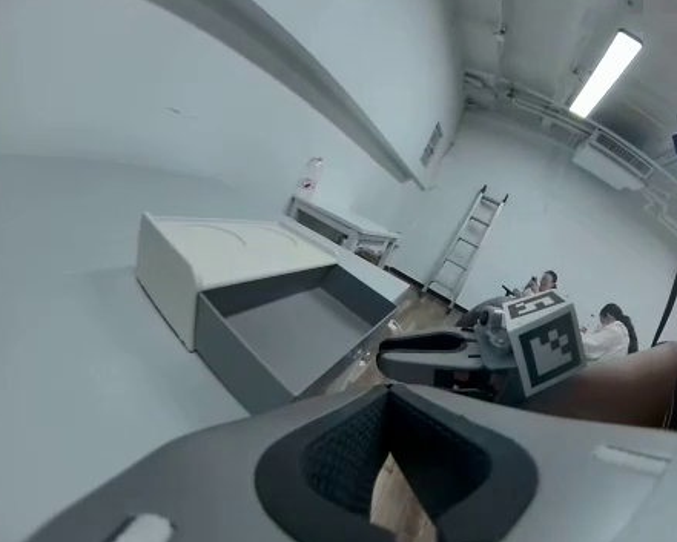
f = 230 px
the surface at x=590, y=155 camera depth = 157.7 cm.
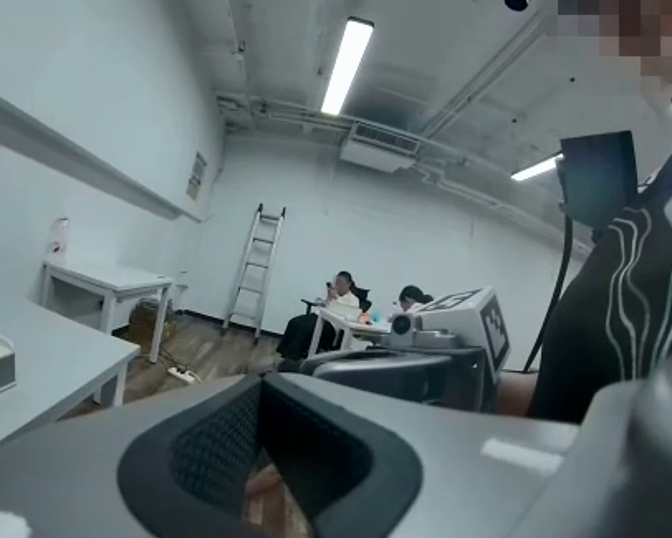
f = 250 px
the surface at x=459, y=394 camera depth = 17.7 cm.
